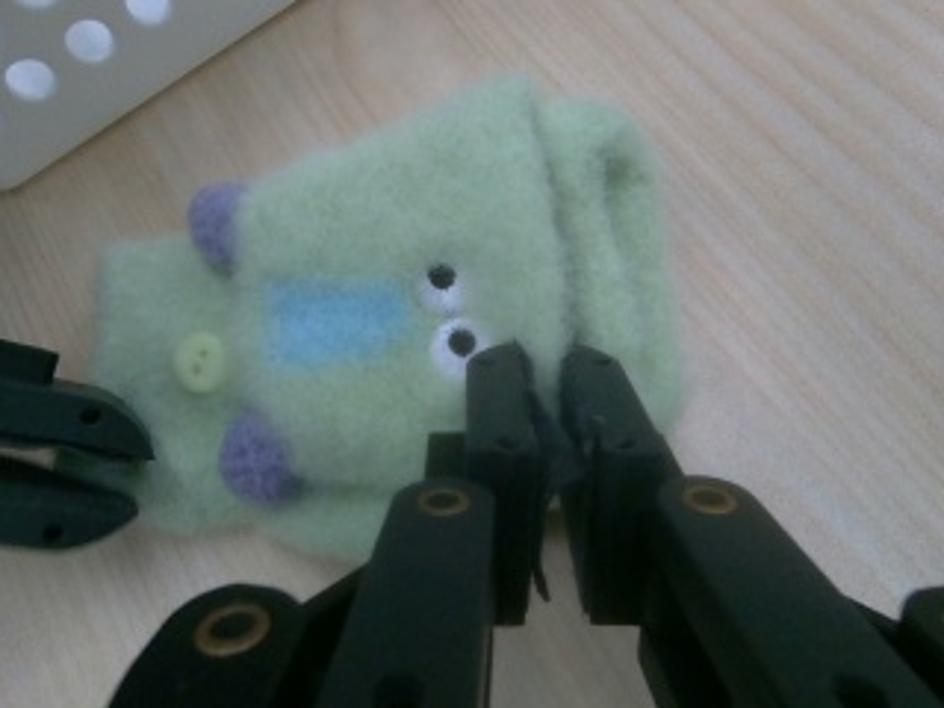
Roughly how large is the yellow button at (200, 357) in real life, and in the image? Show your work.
Real span ≈ 1.1 cm
Edges: (200, 331), (200, 390)
Span in pixels = 390 - 331 = 59 px
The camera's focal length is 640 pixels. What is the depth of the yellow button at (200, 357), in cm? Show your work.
Depth = focal length · real span / span in pixels = 640 · 1.1 / 59 = 11.9 cm
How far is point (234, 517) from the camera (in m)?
0.121
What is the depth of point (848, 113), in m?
0.131
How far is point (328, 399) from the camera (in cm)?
9.3
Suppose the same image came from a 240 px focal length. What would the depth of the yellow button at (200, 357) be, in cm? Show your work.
Depth = focal length · real span / span in pixels = 240 · 1.1 / 59 = 4.5 cm
